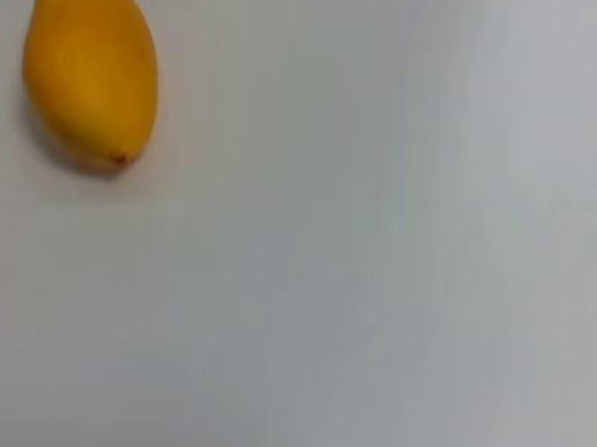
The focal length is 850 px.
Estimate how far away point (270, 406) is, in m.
0.342
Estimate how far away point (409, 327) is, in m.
0.361
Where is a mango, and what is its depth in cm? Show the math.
Location: (90, 61)
Opposite edges: (23, 65), (156, 65)
Size in the image = 156 - 23 = 133 px
Real size ≈ 5.9 cm
Depth = focal length · real size / size in the image = 850 · 5.9 / 133 = 37.7 cm
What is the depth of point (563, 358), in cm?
35.2
